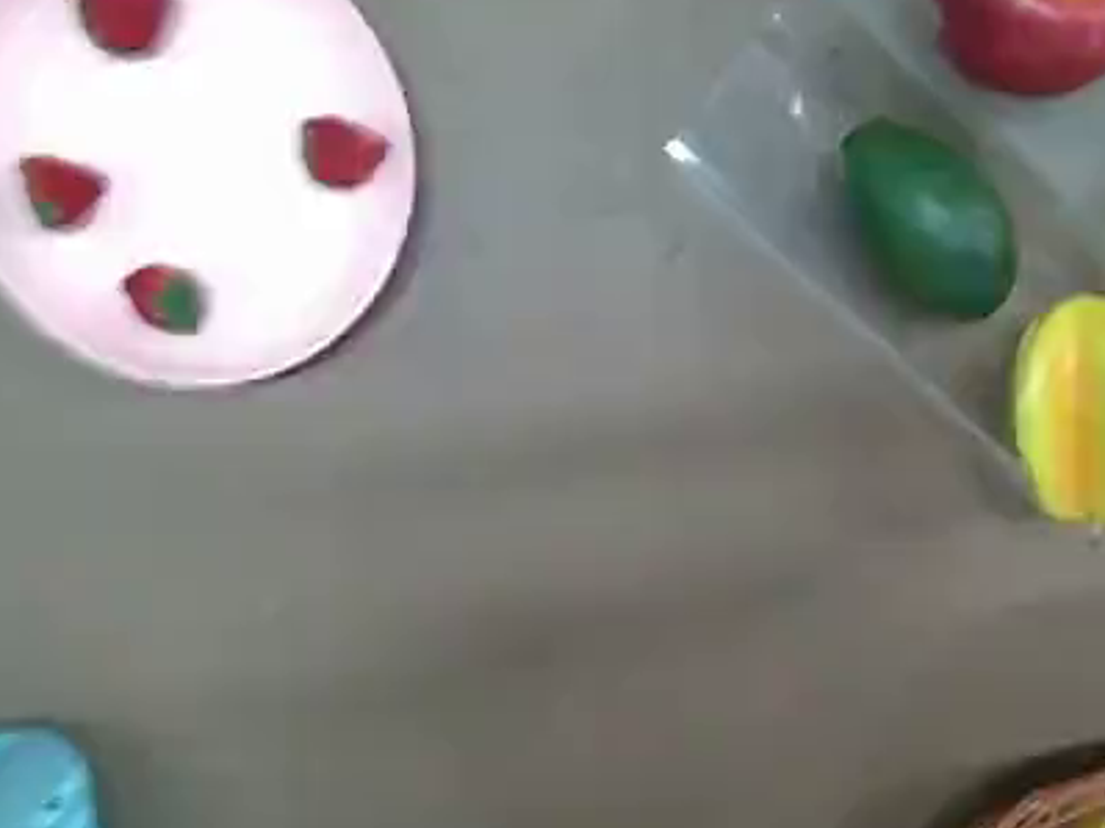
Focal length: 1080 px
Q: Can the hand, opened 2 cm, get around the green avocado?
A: No
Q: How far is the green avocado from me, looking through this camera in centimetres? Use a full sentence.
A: Judging by eye, the green avocado is 44.5 cm from the camera.
